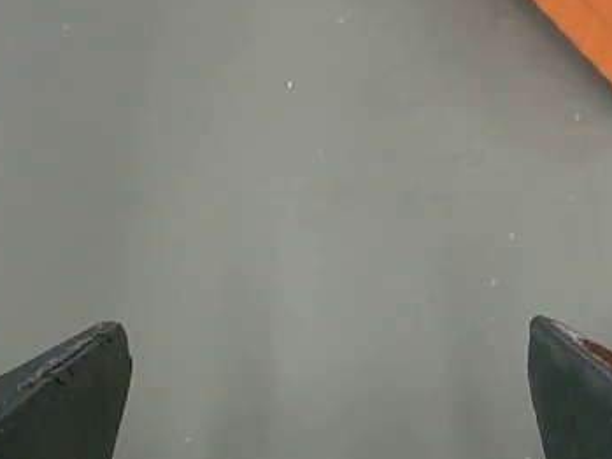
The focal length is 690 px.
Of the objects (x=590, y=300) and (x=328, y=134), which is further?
(x=328, y=134)

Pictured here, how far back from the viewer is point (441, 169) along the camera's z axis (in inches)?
14.74

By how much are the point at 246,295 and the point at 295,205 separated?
0.06 m

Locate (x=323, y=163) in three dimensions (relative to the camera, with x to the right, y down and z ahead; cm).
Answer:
(1.0, -3.6, 38.2)

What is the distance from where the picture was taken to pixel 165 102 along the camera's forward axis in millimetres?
405

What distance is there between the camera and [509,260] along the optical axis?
35.4 centimetres

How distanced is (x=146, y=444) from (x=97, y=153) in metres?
0.17

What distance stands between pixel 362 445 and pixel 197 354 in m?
0.10

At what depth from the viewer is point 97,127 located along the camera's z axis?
405 mm

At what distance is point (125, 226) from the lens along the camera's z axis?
381 millimetres

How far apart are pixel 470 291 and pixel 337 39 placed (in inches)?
6.67

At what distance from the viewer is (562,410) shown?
4.89 inches

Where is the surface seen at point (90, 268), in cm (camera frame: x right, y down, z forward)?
(-11.7, 2.2, 37.5)

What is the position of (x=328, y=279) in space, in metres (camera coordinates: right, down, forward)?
(0.012, 0.026, 0.359)

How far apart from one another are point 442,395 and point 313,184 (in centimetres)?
13.1

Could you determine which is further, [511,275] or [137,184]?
[137,184]

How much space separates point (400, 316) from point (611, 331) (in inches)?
4.13

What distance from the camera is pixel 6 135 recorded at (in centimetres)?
40.8

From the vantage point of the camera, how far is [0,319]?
1.215 feet

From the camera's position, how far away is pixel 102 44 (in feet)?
1.39

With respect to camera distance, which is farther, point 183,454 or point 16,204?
point 16,204
